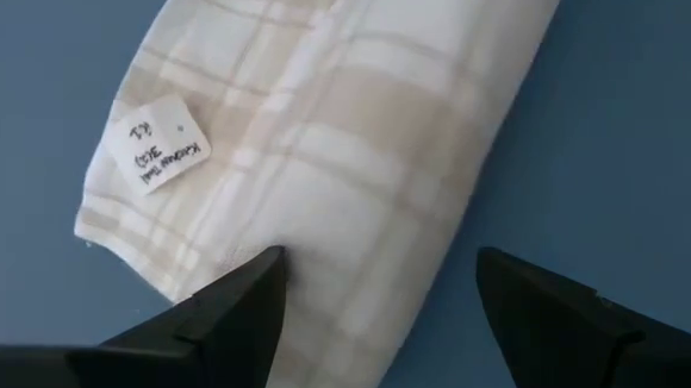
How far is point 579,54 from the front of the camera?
0.494 feet

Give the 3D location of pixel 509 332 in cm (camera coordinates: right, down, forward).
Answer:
(4.0, 3.4, 9.2)

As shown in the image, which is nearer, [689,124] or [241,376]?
[241,376]

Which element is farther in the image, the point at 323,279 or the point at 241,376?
the point at 323,279

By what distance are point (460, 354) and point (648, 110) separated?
11.1 cm

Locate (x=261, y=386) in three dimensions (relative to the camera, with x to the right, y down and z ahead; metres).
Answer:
(-0.018, 0.042, 0.084)

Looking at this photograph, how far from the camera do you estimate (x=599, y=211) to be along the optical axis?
132 mm

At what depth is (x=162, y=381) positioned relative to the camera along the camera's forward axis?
4.8cm

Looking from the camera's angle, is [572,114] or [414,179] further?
[572,114]

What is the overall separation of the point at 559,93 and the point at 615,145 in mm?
29

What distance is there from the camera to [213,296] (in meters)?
0.07

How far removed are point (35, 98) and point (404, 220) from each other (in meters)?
0.28

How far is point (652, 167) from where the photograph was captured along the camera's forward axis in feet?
0.43

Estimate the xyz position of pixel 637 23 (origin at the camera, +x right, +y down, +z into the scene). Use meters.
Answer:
(0.113, -0.066, 0.147)

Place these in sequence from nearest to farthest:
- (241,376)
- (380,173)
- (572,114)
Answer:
1. (241,376)
2. (380,173)
3. (572,114)

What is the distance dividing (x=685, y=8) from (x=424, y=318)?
15.1 centimetres

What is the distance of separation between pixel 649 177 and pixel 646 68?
0.04m

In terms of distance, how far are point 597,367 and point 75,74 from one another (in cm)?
31.4

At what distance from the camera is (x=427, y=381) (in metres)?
0.13

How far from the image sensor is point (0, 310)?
21.4 cm

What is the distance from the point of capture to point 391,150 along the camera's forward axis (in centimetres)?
10.9

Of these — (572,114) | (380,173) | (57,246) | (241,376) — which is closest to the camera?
(241,376)

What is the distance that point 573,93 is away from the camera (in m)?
0.15
